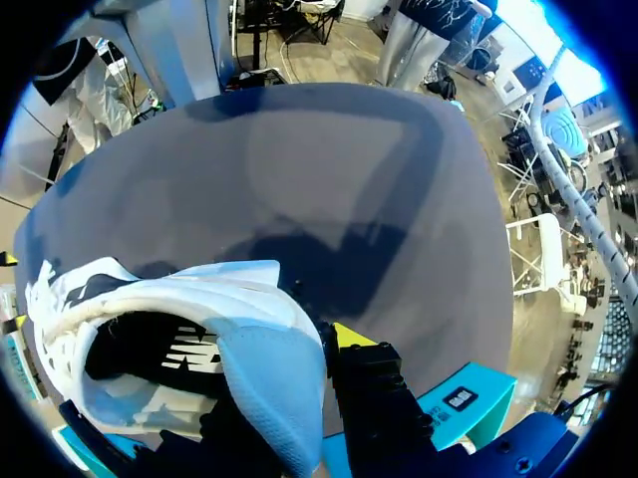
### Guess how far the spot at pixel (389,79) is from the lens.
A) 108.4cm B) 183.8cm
A

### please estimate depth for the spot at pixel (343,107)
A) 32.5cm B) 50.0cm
A

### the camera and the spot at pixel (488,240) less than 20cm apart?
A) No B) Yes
A

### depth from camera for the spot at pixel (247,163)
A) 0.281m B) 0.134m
A

